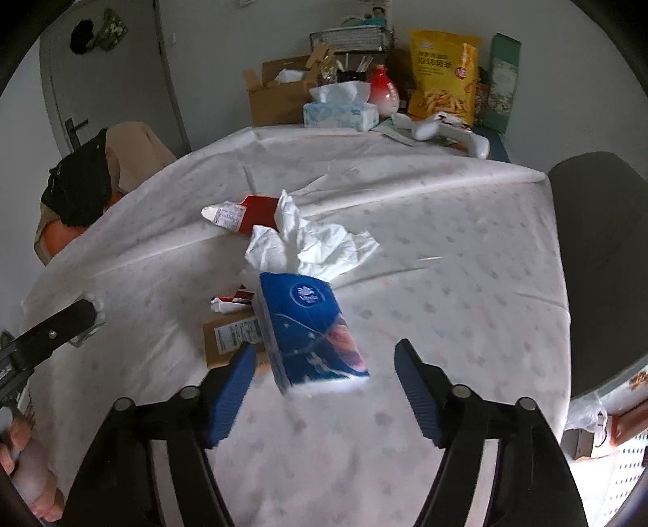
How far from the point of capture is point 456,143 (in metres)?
0.359

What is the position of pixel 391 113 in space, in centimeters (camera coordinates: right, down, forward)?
(15.7, -38.6, 47.7)

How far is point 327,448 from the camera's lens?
4.57 inches

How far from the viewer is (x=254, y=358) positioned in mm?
108

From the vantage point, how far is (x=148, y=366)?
15.0 centimetres

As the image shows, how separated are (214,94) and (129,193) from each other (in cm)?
113.8

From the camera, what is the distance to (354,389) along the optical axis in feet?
0.454

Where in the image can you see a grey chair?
[600,260]

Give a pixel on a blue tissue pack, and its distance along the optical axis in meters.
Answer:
(312, 333), 0.129 meters

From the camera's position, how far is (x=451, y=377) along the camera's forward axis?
135 mm

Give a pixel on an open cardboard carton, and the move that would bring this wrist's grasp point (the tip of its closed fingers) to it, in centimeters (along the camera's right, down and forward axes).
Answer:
(276, 93), offset (-11.2, -46.2, 32.4)

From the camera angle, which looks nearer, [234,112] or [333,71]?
[333,71]

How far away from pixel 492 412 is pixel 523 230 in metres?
0.262

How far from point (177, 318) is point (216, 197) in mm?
185

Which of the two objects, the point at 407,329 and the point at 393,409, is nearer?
the point at 393,409

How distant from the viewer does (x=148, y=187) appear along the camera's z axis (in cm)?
36.6

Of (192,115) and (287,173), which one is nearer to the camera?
(287,173)

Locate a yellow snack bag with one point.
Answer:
(444,77)

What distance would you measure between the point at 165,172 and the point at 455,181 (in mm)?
512

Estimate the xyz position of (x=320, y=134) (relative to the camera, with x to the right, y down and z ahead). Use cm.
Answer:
(-0.7, -26.3, 40.5)

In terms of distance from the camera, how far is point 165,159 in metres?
0.511

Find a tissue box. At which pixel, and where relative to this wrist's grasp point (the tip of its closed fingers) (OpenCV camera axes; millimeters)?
(340, 112), offset (31, -356, 274)
